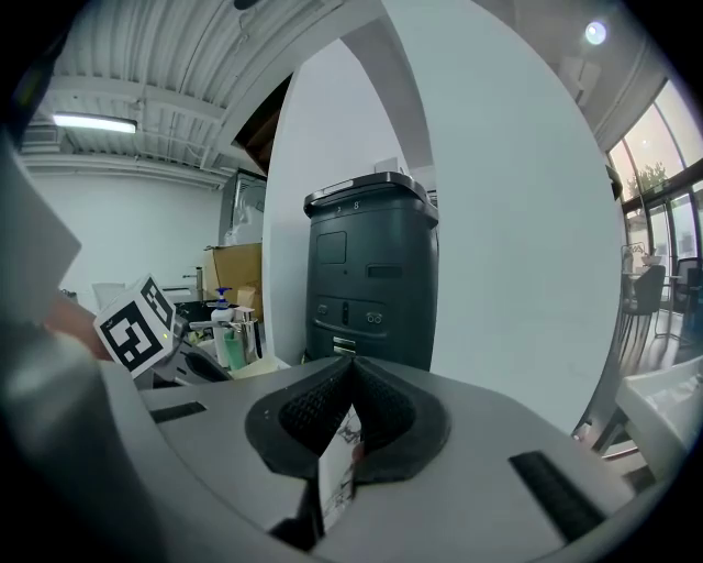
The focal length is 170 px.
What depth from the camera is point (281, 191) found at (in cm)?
79.9

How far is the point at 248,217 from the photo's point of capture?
145.6 cm

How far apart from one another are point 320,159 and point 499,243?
4.011ft

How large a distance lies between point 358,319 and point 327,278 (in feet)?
0.677

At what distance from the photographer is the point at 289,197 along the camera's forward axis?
2.760 ft

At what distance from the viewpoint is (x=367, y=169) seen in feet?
5.027

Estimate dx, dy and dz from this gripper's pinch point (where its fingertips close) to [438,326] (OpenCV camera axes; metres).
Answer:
(0.099, -0.001, 0.055)

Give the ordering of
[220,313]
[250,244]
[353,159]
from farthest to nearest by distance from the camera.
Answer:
[353,159] → [250,244] → [220,313]

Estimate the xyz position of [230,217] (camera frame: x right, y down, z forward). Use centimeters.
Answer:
(-119.8, -58.6, 135.6)

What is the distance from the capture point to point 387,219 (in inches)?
21.16

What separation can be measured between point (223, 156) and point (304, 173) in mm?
2410

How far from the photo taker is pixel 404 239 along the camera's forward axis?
0.523 meters

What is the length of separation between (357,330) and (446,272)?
1.607 feet

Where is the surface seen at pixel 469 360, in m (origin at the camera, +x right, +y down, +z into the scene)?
(0.122, 0.087, 0.142)

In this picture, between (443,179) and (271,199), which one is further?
(271,199)

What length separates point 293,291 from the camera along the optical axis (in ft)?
2.944

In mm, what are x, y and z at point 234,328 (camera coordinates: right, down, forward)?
(-242, 104, 291)

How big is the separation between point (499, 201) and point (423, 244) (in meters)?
0.424

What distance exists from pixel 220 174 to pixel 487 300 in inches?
146.93

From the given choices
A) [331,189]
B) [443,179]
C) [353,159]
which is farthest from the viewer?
[353,159]

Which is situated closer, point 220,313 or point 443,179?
point 443,179

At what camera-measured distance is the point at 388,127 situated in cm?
203.8

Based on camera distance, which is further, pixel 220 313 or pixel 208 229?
pixel 208 229

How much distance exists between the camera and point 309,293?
75.4cm

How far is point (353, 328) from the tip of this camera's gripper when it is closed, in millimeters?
517

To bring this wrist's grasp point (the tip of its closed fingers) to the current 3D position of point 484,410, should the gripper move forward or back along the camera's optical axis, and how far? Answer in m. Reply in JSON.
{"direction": "back", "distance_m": 0.063}

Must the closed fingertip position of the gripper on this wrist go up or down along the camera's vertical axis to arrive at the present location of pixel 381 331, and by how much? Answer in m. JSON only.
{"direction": "down", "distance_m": 0.133}
